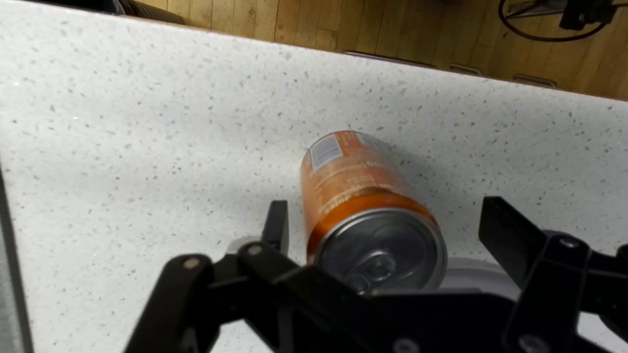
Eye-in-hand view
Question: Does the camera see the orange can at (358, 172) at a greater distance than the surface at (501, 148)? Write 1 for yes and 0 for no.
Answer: 0

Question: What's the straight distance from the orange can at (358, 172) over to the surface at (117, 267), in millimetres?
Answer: ~195 millimetres

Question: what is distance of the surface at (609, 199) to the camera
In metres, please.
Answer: ~0.261 metres

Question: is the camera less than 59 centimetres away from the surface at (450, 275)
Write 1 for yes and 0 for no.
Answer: 1

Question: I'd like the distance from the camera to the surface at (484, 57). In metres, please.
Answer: ~1.077 metres

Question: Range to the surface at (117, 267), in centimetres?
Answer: ~25.1 centimetres

